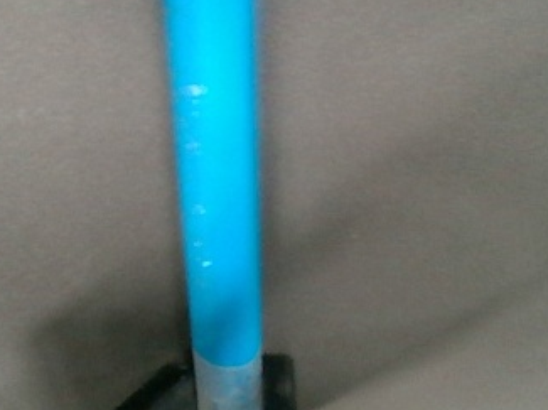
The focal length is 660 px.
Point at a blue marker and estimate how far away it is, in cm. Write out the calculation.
Pixel: (211, 152)
Endpoints: (175, 170), (258, 169)
Size in pixels = √((258 - 175)² + (170 - 169)²) = 83 px
Real size ≈ 1.5 cm
Depth = focal length · real size / size in pixels = 660 · 1.5 / 83 = 11.9 cm
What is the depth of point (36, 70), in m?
0.123
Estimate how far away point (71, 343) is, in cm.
14.6
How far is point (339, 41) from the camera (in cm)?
13.1
